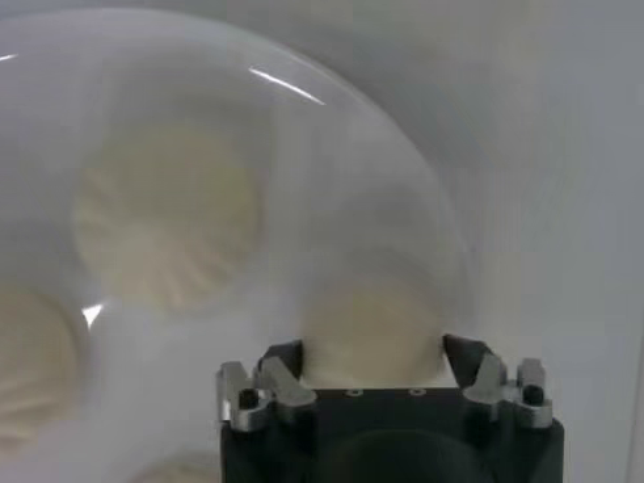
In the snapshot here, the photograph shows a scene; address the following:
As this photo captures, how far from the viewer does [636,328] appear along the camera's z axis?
0.281 metres

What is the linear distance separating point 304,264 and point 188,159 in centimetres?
8.2

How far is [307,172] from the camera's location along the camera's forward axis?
220mm

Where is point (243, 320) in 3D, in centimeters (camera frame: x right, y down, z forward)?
(-4.4, 4.5, 24.7)

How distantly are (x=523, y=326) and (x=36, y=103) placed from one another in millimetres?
296

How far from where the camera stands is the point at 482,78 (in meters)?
0.245

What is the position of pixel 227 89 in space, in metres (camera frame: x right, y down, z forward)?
(-0.043, -0.070, 0.205)

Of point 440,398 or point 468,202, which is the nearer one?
point 440,398

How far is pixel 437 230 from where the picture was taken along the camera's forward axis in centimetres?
24.4

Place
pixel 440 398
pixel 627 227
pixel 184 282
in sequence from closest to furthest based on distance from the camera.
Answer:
1. pixel 440 398
2. pixel 184 282
3. pixel 627 227

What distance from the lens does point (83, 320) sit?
0.219 m

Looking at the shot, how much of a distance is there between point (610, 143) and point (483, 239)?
11.2 cm

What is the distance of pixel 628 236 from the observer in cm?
27.4

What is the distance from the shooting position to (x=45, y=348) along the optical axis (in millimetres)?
199

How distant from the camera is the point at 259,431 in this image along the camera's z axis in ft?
0.481

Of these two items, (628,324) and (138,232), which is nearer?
(138,232)

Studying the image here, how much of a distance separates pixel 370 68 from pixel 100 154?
0.148 meters

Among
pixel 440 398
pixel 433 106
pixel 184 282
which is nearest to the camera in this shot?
pixel 440 398

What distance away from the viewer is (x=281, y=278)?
0.238 metres

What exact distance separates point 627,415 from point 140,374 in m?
0.317

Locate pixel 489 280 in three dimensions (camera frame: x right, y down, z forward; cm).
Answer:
(10.1, 2.3, 25.2)

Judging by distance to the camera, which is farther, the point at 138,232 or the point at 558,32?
the point at 558,32
